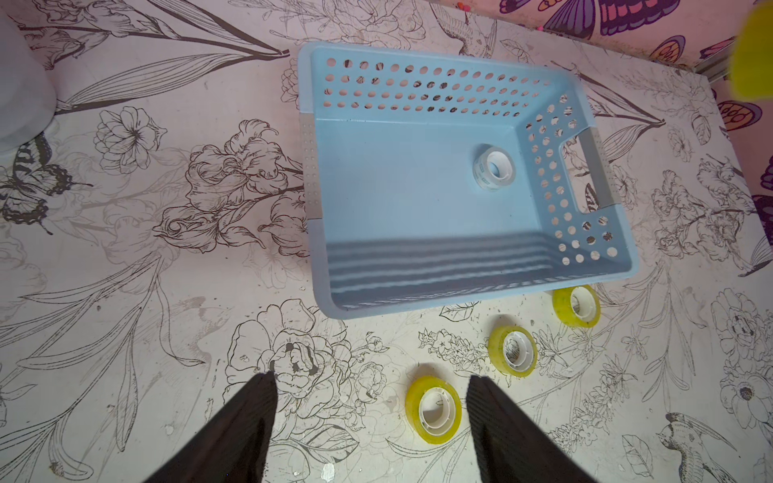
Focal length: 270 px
Which vertical image direction gets the gripper out of the way of the yellow roll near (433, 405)?
Up.
If someone slid the yellow roll over to the light blue plastic basket near (417, 240), would it travel up or down in the frame?
Up.
Determine whether the light blue plastic basket near (417, 240) lies to the left or right of the gripper fingers in image coordinates.
Right.
With the gripper held fixed, is a leftward move what the yellow roll needs to line up with it? (yes/no)
Yes.
